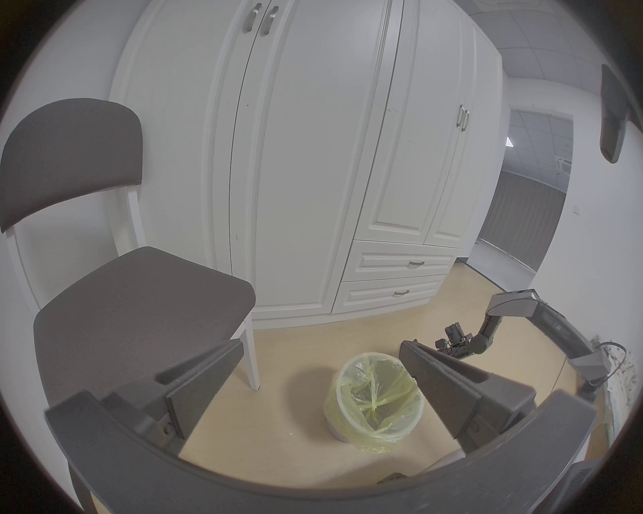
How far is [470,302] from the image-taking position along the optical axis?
1.19m

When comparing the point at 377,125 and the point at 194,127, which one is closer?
the point at 194,127

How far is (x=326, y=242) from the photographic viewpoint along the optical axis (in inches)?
22.70

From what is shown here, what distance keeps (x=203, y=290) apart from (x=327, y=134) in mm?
469

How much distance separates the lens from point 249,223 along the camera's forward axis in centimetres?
46.3

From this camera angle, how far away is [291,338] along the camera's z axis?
0.70m

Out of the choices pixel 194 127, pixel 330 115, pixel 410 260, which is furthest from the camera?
pixel 410 260

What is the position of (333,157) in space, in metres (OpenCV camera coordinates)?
(0.034, -0.281, 0.444)

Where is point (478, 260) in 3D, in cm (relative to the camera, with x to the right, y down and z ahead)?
(273.4, 4.6, 237.8)

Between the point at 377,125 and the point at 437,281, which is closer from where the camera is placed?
the point at 377,125

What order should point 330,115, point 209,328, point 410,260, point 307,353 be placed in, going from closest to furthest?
1. point 209,328
2. point 330,115
3. point 307,353
4. point 410,260

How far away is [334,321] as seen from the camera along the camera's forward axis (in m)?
0.83

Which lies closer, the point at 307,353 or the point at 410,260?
the point at 307,353

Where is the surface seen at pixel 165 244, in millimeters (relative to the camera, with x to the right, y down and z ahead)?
(-456, -40, 401)

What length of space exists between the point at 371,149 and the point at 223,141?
40.9 centimetres

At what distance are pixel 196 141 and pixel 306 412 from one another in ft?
2.72

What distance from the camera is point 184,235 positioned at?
1.349 feet

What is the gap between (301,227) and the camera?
52.2cm

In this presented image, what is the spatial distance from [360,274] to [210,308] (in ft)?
1.88

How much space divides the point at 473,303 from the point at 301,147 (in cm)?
172.0

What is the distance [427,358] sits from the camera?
2.43 inches

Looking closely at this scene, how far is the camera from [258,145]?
14.58 inches

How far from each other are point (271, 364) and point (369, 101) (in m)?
0.93
